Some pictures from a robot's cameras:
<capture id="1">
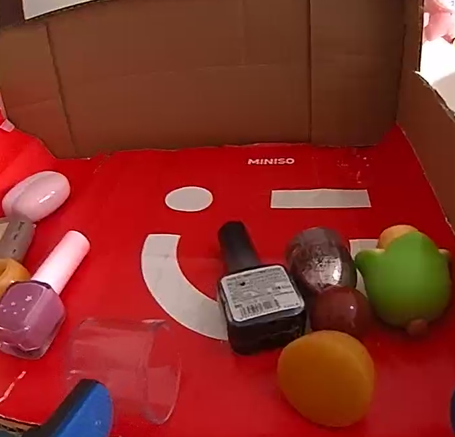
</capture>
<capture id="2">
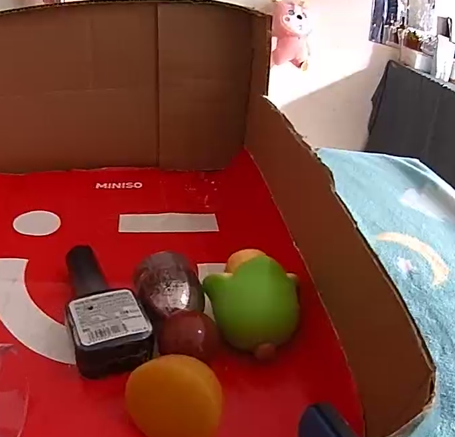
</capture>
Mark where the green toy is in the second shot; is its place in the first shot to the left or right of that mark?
Right.
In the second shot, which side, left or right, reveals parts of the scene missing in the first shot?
Right.
